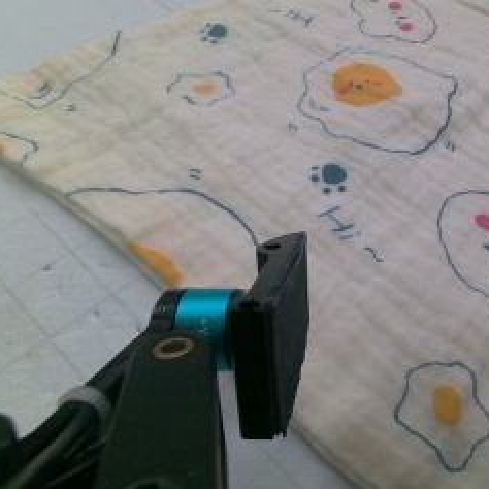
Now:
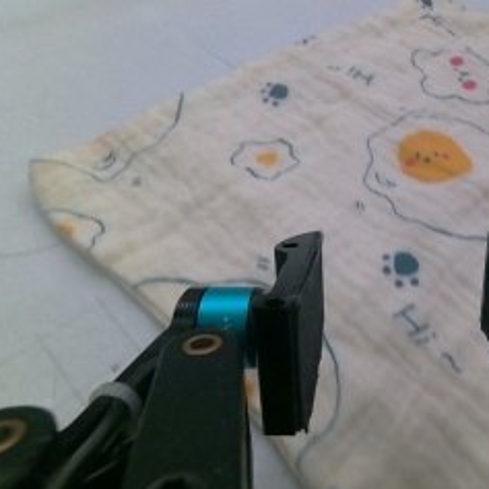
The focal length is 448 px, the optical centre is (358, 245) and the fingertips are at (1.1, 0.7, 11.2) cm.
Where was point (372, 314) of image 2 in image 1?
[299, 215]
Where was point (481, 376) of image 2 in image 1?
[401, 265]
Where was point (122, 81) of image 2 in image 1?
[58, 20]
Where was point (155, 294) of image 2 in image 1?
[88, 201]
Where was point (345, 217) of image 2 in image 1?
[278, 137]
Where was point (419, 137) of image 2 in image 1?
[354, 69]
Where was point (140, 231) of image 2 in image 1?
[74, 149]
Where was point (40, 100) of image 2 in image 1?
out of view
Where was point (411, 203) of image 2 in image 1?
[342, 122]
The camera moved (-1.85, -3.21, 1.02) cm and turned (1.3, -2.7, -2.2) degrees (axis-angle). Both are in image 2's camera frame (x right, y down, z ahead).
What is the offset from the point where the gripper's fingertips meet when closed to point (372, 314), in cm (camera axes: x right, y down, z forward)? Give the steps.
In image 1: (299, 215)
Lens distortion: small
With the camera's turn undone = (299, 215) rotated by (-1.3, 2.7, 2.2) degrees = (321, 223)
Parallax in y = 223 - 314 = -91 px
Pixels from centre = 223 - 245 = -22 px
Depth = (focal length × move down - pixels from centre × move ahead) / parallax = (448 × (-3.21) - (-22) × 1.02) / (-91) = (-1438.08 - (-22.44)) / (-91) = -1415.64 / (-91) = 15.6 cm
Right of the camera = (x - centre x) × depth / focal length = (372 - 358) × 15.6 / 448 = 0.5 cm
Down from the camera = (y - centre y) × depth / focal length = (314 - 245) × 15.6 / 448 = 2.4 cm
From the fingertips = (right, down, depth) - fingertips = (0.5, 2.4, 15.6) - (1.1, 0.7, 11.2) = (-0.6, 1.7, 4.4) cm
Is that point where the fingertips would close? no
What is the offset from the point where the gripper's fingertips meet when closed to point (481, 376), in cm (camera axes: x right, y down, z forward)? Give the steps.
In image 1: (401, 265)
Lens distortion: small
With the camera's turn undone = (401, 265) rotated by (-1.3, 2.7, 2.2) degrees = (421, 277)
Parallax in y = 277 - 376 = -99 px
Pixels from centre = 277 - 245 = 32 px
Depth = (focal length × move down - pixels from centre × move ahead) / parallax = (448 × (-3.21) - 32 × 1.02) / (-99) = (-1438.08 - 32.64) / (-99) = -1470.72 / (-99) = 14.9 cm
Right of the camera = (x - centre x) × depth / focal length = (481 - 358) × 14.9 / 448 = 4.1 cm
Down from the camera = (y - centre y) × depth / focal length = (376 - 245) × 14.9 / 448 = 4.4 cm
From the fingertips = (right, down, depth) - fingertips = (4.1, 4.4, 14.9) - (1.1, 0.7, 11.2) = (3.0, 3.7, 3.7) cm
Is that point where the fingertips would close? no
